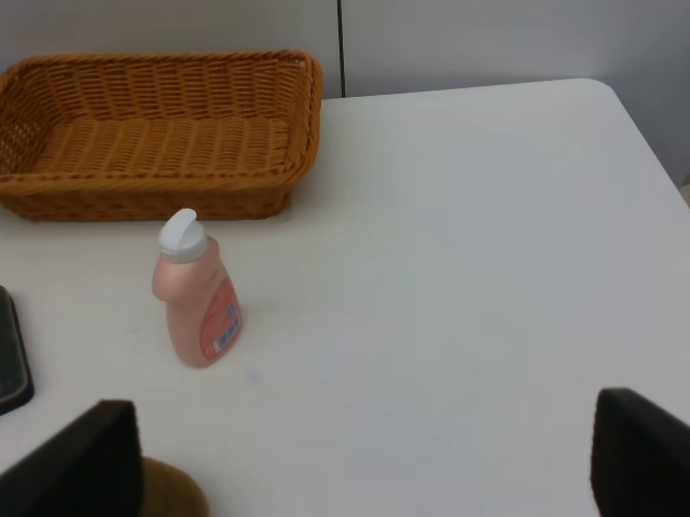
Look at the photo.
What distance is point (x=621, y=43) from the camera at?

667 mm

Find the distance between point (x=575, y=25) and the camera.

651 mm

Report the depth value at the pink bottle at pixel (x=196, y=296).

415 mm

